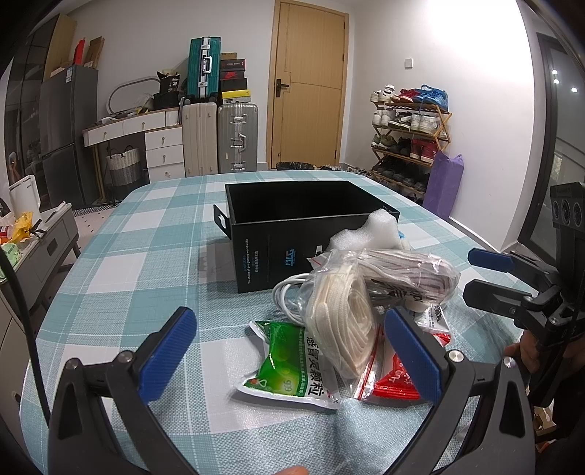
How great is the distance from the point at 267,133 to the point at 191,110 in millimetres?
955

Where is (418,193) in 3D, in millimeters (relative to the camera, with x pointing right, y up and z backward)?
(910, 351, -1394)

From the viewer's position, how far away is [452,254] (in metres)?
0.29

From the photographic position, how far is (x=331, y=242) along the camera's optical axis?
0.20m

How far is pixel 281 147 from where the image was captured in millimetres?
2364

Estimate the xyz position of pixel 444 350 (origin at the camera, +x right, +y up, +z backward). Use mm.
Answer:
(59, -42, -65)

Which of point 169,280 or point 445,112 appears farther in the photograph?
point 445,112

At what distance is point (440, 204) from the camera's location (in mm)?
1239

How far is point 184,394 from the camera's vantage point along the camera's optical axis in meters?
0.11

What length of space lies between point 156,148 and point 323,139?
1.83 m

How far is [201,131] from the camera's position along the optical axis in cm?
158.4

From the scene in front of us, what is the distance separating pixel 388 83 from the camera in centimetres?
160.4

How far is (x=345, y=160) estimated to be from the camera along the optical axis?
8.714ft

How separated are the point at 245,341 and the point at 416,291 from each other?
0.14 meters

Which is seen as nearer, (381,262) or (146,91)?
(381,262)

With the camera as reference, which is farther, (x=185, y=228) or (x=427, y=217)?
(x=427, y=217)

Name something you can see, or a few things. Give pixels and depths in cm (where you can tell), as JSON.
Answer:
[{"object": "shoe rack", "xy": [410, 135]}, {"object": "bagged cream rope", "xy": [347, 322]}, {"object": "low cabinet", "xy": [33, 249]}, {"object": "green packet", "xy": [289, 362], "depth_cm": 13.2}, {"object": "table", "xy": [146, 256], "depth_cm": 24.4}, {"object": "open black box", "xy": [293, 223], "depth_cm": 18.7}]

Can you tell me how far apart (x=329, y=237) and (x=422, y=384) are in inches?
6.21
